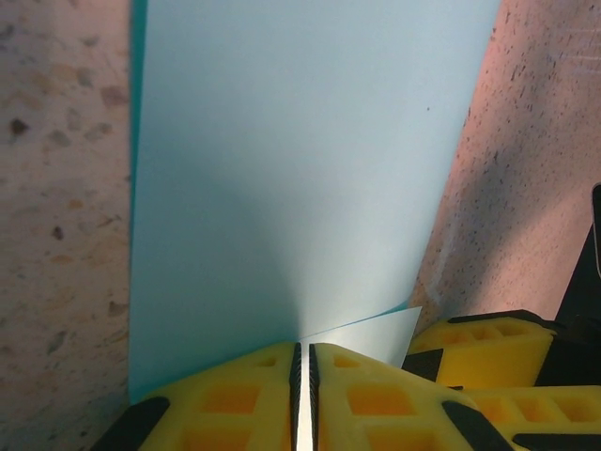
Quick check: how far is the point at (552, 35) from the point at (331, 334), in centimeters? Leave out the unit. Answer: 16
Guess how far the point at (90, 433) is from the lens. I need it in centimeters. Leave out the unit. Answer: 6
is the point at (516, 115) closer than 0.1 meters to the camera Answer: No.
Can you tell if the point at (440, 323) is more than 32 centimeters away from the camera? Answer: No.
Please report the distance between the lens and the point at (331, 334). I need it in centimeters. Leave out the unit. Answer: 11
